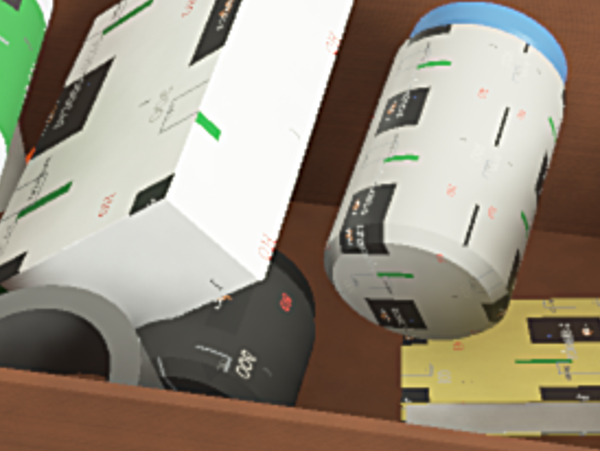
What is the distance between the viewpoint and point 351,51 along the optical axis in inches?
34.74

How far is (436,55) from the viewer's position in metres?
0.714

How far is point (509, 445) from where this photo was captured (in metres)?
0.510

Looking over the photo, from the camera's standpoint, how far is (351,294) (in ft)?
2.303

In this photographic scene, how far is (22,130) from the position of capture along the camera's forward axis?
3.136 feet

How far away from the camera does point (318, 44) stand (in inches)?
29.71

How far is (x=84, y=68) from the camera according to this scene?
823mm

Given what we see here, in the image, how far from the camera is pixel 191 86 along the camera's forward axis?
0.698 metres

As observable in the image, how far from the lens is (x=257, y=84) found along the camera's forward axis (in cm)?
70.9
